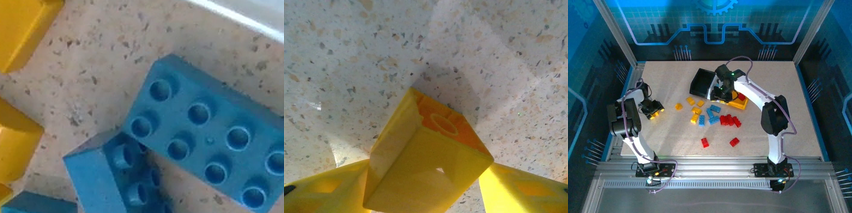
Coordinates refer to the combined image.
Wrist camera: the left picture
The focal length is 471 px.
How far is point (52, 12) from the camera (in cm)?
19.0
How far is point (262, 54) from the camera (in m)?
0.172
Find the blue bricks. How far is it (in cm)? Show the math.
Pixel: (211, 133)
Opposite edges: (194, 175), (241, 94)
Apparent size = sqrt((241 - 194)^2 + (175 - 94)^2) = 94 px
True size ≈ 3.4 cm
Depth = focal length * true size / apparent size = 471 * 3.4 / 94 = 17.0 cm
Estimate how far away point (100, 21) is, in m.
0.192
